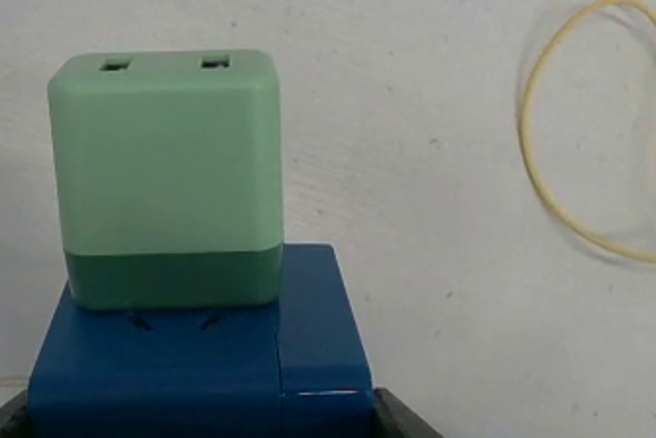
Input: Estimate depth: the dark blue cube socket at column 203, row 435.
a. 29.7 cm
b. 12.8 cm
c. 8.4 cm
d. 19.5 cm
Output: b
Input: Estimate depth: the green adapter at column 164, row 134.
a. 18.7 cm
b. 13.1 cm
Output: b
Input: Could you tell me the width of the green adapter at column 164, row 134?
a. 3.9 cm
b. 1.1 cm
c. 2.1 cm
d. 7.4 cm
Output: a
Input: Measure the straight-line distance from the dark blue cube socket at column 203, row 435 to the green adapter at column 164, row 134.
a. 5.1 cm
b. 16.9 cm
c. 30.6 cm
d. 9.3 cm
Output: a
